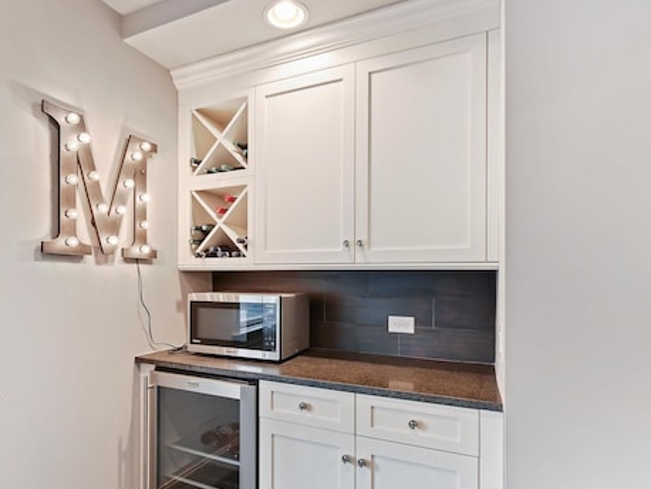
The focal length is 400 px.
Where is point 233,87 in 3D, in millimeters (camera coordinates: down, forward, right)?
(-810, 2117, -489)

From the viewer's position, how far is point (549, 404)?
3.82 feet

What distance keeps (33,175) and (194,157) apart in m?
0.88

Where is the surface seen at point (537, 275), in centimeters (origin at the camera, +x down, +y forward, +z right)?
(9, 121, 60)

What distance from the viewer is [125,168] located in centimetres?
183

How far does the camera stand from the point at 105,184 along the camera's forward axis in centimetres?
175

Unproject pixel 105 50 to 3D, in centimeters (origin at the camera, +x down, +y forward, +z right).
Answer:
(-89, 182, -102)

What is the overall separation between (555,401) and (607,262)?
41cm

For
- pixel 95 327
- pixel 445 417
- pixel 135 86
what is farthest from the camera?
pixel 135 86

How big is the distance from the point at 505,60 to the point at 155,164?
1608mm

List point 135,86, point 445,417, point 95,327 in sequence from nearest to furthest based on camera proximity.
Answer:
point 445,417 → point 95,327 → point 135,86

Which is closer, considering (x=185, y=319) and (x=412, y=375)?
(x=412, y=375)

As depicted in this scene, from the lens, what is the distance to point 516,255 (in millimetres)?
1232

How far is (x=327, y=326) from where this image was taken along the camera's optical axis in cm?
221

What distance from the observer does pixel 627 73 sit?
1201 millimetres

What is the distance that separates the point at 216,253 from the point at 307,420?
102cm

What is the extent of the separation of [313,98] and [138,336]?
1438 mm

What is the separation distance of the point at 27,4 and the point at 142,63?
1.88ft

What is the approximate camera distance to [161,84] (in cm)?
214

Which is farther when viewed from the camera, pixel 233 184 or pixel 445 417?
pixel 233 184

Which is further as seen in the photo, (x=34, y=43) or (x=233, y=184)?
(x=233, y=184)

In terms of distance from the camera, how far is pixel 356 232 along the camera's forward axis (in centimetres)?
184

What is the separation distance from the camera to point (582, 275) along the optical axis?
46.3 inches
